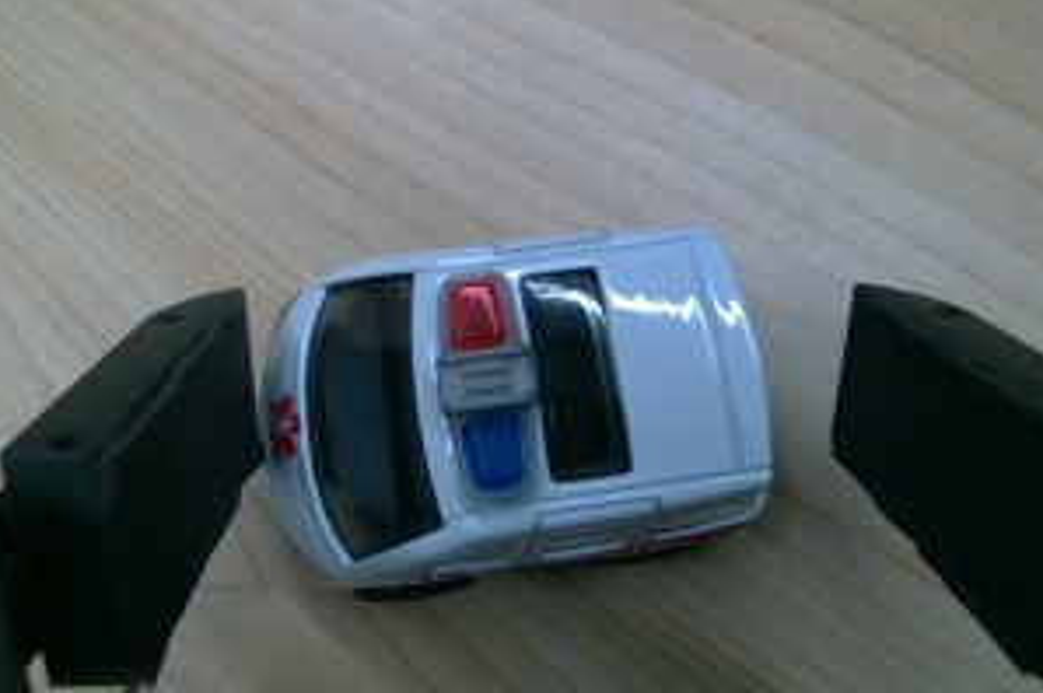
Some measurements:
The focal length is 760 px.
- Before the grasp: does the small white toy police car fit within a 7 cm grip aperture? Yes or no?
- yes
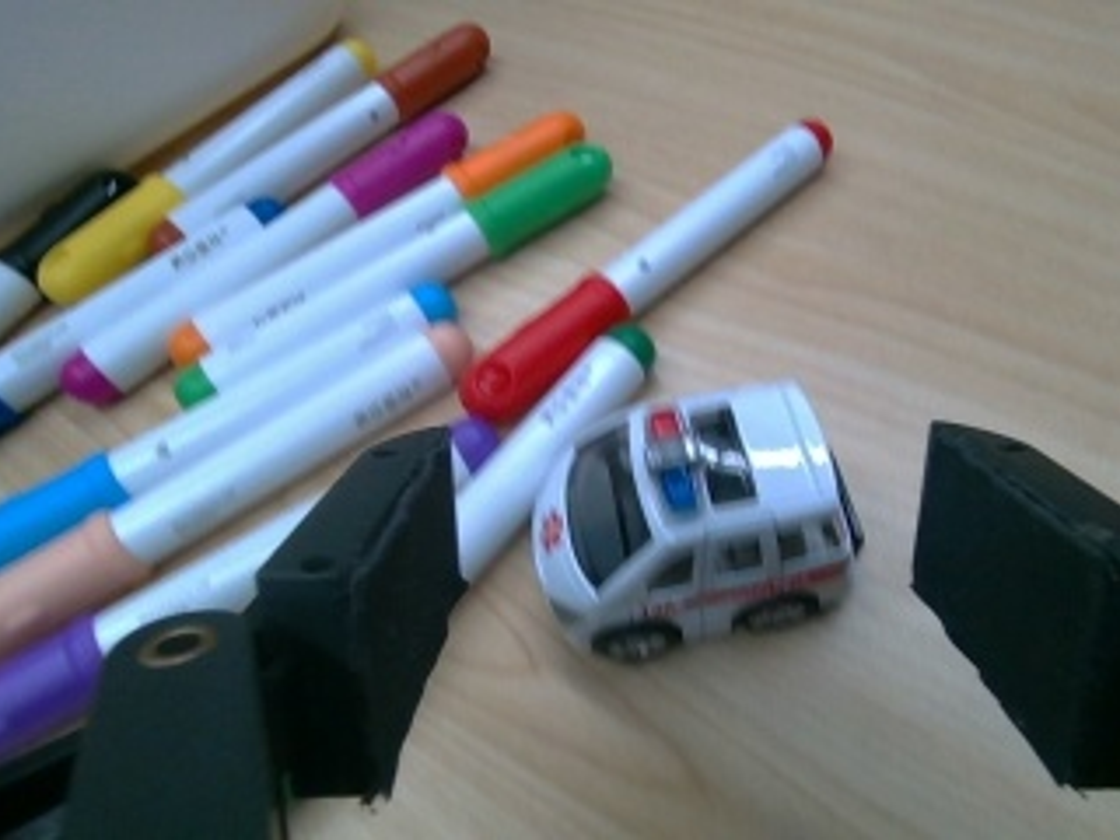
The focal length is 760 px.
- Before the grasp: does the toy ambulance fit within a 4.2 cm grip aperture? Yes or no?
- no
